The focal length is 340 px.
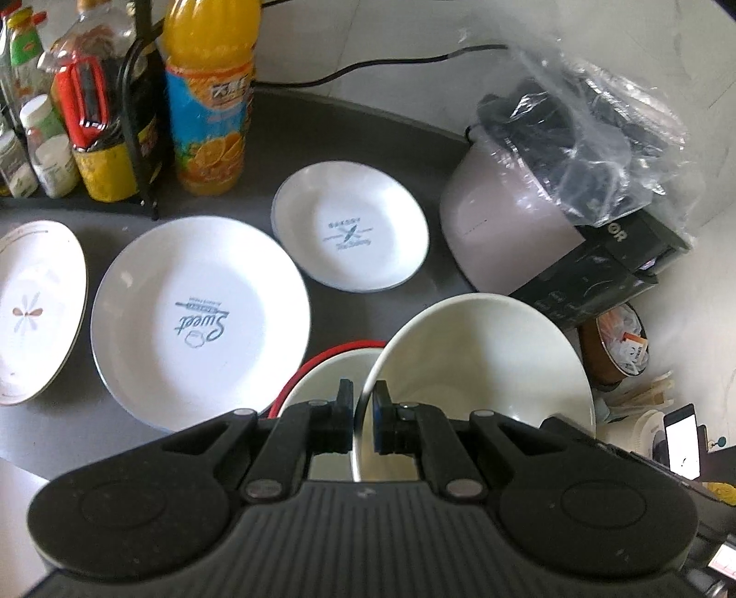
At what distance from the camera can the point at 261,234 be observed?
30.8cm

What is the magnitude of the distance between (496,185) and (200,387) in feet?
1.087

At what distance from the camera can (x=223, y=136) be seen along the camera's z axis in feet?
0.908

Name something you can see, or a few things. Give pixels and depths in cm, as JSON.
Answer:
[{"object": "large white ceramic bowl", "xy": [483, 364], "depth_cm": 20.0}, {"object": "dark grey desk", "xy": [368, 129], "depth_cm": 43.9}, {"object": "red-rimmed white bowl", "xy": [331, 368], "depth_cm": 22.7}]

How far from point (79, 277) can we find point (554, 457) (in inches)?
14.56

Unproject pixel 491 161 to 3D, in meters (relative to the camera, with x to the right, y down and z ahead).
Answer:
(0.125, -0.143, 0.296)

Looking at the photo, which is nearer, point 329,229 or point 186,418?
point 186,418

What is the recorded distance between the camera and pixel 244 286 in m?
0.315

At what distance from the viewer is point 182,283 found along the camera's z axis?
29.8cm

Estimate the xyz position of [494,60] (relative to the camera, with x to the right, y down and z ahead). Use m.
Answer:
(0.169, -0.319, 0.332)

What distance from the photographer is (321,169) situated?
37.4cm

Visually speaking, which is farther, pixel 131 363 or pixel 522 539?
pixel 131 363

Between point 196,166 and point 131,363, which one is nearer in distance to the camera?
point 131,363

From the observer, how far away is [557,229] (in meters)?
0.259

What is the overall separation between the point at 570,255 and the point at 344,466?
0.266 meters

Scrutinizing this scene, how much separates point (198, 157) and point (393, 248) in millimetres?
234

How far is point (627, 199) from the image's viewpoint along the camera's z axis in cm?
18.2

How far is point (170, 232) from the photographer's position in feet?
0.942
